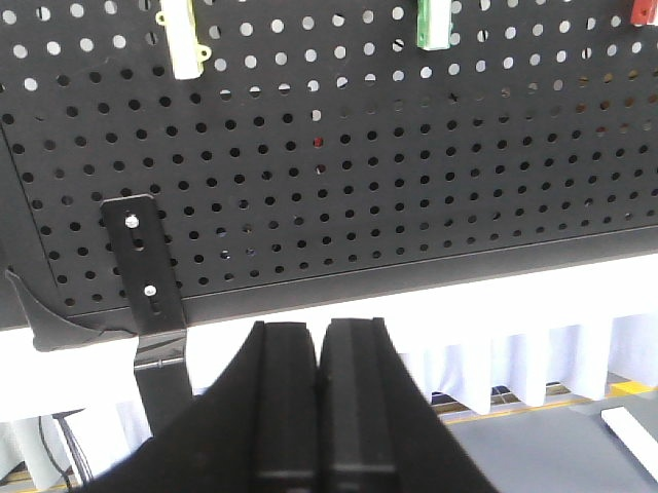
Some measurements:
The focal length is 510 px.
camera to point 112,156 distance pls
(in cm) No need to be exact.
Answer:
About 28 cm.
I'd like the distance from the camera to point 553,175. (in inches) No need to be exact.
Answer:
It's about 13 in away.
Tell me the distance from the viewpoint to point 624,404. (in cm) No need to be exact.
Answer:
Close to 133 cm.
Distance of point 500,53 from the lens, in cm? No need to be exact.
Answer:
Depth: 29 cm.
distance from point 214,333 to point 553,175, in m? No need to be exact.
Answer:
Best guess: 0.24 m.
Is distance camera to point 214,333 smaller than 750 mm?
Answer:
yes
